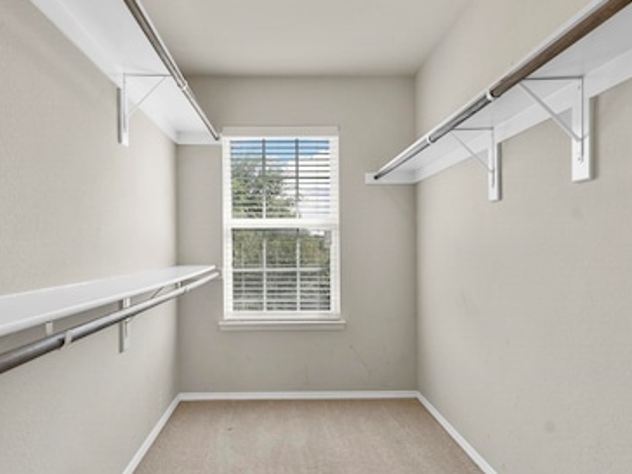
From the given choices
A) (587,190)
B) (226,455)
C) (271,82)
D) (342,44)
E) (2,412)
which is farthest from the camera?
(271,82)

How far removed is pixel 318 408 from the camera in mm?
3316

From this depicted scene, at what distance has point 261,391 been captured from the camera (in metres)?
3.52

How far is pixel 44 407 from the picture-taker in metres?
1.44

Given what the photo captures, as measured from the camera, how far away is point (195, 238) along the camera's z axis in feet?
11.5

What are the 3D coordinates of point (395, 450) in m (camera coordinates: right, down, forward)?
(0.41, 1.14, 2.64)

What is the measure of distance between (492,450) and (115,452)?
5.64 ft

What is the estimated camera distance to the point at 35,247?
1.39 m

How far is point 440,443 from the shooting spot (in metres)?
2.76

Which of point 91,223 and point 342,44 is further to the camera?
point 342,44

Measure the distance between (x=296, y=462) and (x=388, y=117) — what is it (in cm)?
241

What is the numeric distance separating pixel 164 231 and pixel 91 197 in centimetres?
124

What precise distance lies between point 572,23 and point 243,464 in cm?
225

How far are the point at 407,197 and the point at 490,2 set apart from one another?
1481 millimetres

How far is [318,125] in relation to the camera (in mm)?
3620

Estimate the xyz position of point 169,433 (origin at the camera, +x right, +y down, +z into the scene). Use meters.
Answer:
(-0.87, 1.15, 2.83)

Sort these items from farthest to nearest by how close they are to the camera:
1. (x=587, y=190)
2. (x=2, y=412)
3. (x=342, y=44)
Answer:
(x=342, y=44)
(x=587, y=190)
(x=2, y=412)

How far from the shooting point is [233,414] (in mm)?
3176

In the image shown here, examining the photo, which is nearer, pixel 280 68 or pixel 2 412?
pixel 2 412

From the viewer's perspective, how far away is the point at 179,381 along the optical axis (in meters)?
3.44

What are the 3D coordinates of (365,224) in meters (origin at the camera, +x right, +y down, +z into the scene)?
(0.34, -0.08, 3.61)

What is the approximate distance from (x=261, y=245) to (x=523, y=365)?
206 centimetres

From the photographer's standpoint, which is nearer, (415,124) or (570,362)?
(570,362)
